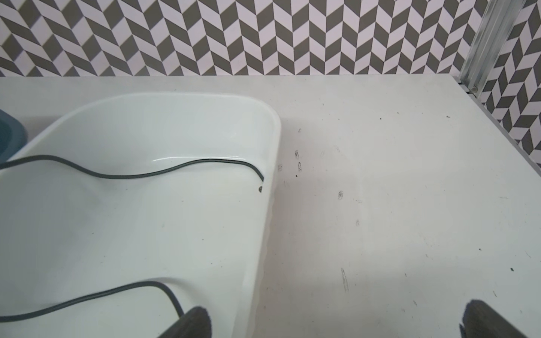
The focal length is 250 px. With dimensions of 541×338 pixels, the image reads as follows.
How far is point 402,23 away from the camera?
0.37 meters

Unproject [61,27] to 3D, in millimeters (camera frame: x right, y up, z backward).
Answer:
(-294, 192, -446)

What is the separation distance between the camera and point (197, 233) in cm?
23.7

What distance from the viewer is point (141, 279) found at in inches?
8.58

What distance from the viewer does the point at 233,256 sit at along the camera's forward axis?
217mm

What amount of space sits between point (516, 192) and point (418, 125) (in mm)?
136

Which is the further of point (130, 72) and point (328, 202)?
point (130, 72)

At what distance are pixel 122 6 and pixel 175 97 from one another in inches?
9.52

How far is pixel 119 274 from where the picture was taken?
0.22 metres

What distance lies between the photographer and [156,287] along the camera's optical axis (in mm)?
210

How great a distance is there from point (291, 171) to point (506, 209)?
222mm

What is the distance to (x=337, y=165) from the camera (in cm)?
28.0

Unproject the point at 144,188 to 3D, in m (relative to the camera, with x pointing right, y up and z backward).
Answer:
(-0.121, -0.020, -0.282)

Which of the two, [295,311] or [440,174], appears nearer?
[295,311]

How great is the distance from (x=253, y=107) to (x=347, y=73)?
0.845 feet

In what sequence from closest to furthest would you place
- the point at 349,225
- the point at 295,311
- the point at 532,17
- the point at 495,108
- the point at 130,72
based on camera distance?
the point at 295,311, the point at 349,225, the point at 532,17, the point at 495,108, the point at 130,72

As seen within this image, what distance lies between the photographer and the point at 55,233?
24.0cm

